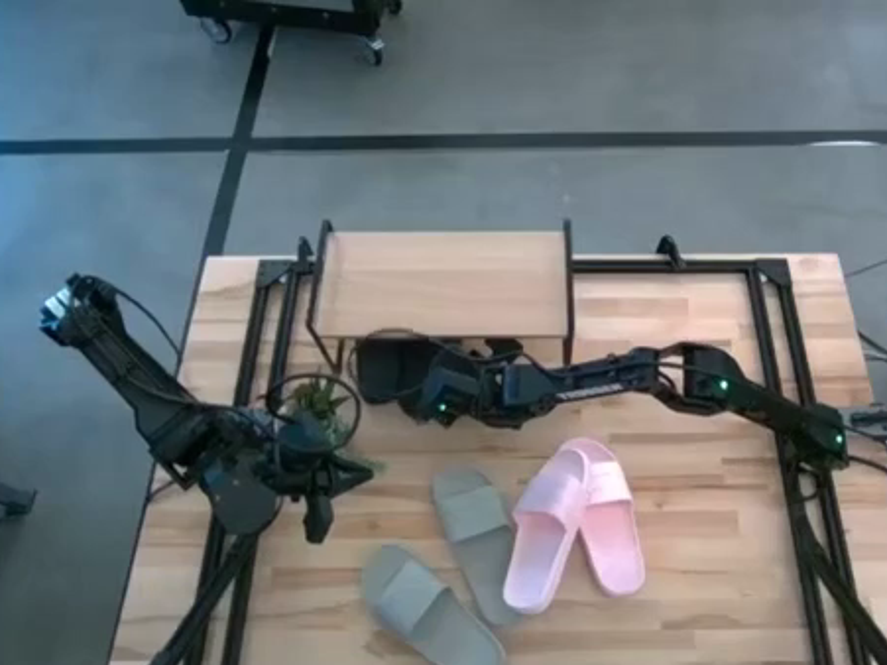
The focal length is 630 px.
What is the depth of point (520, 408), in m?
0.866
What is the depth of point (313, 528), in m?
0.728
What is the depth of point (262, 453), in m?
0.760
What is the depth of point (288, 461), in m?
0.743
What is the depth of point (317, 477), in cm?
77.2
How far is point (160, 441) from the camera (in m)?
0.685
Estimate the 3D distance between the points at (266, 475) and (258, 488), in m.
0.073
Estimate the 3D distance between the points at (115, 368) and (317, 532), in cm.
29.7
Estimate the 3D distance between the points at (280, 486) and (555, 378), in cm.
37.2
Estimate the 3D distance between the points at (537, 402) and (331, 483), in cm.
28.6
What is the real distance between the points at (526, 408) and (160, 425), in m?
0.444
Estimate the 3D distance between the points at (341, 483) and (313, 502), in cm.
7.9
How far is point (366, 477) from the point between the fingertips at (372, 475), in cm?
1.3
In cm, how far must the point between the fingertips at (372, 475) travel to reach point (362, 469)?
1.8
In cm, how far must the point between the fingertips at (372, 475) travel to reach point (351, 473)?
3.7
